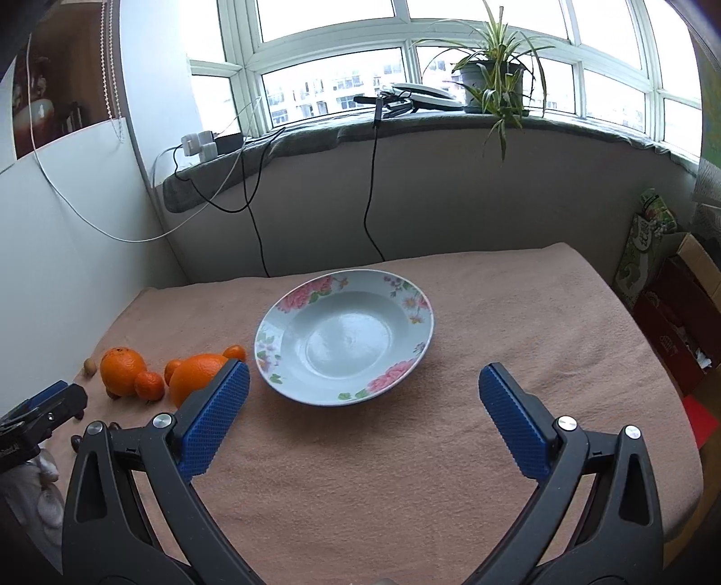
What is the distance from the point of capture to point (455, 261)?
1.247 ft

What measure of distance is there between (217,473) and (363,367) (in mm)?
173

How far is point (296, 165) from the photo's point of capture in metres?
0.458

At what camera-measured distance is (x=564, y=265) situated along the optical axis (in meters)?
0.325

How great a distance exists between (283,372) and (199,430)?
0.601 feet

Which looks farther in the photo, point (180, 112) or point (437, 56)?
point (437, 56)

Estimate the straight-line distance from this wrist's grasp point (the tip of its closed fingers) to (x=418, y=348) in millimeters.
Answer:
115

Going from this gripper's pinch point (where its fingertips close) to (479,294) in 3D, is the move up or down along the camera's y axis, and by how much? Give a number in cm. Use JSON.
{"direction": "up", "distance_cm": 2.4}

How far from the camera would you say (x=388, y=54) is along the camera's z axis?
90.0cm

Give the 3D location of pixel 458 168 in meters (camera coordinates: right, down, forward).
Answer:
(0.174, -0.209, 0.450)

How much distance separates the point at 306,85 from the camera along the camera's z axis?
101.2 centimetres

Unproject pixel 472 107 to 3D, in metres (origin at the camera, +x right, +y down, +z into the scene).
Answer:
(0.222, -0.355, 0.443)

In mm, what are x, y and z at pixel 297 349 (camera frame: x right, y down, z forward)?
(-69, 70, 283)

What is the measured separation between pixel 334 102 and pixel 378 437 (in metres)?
1.300

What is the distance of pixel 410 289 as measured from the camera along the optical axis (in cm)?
29.7

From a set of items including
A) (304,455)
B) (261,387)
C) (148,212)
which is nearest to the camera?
(304,455)

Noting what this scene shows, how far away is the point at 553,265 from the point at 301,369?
36.0 cm

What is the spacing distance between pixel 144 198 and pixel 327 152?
454mm

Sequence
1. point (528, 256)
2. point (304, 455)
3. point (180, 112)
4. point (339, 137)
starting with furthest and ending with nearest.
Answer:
point (180, 112)
point (339, 137)
point (528, 256)
point (304, 455)

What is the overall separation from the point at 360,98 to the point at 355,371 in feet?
1.593

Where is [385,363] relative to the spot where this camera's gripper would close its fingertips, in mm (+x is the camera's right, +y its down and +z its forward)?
(20, 35, 115)

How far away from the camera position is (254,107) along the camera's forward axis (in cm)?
100.6

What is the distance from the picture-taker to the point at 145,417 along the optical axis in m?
0.224

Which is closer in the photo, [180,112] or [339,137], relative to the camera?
[339,137]

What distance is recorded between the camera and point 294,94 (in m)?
1.038

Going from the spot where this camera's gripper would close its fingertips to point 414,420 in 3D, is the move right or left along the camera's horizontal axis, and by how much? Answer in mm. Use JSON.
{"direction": "right", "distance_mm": 42}

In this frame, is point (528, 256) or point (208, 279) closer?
point (528, 256)
